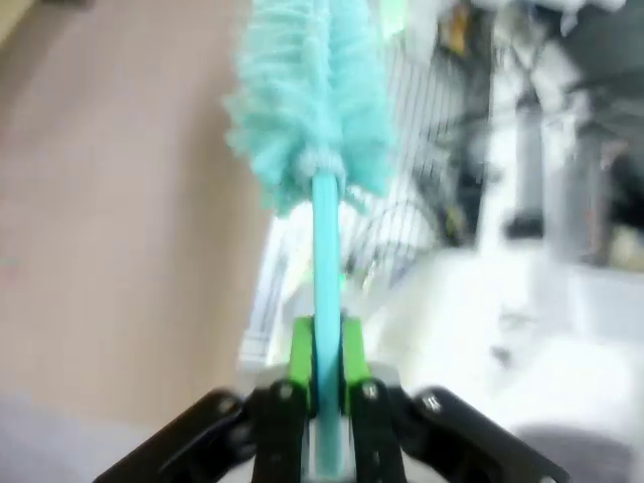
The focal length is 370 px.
- Which one is closer up, the surface at <210, 38> or the surface at <254, 416>?
- The surface at <254, 416>.
- The surface at <299, 268> — depth?
- 0.691 m.
- Is distance camera to the surface at <57, 173> smaller than 0.72 m? True or false?
- True.
- Could you work out the distance between the surface at <254, 416> and the surface at <299, 268>?
- 0.590 m.
- What's the z-distance of the surface at <367, 78> from the camera?
- 0.133 m.
- If you measured straight from the surface at <367, 78> to the surface at <46, 404> with a ruler, what would you get?
- 0.531 m.
- Please verify whether the lens is less than 0.15 m from the surface at <221, 438>. True or false?
- True.
- Please report the distance between the lens and the surface at <46, 404>.
- 0.360 m.
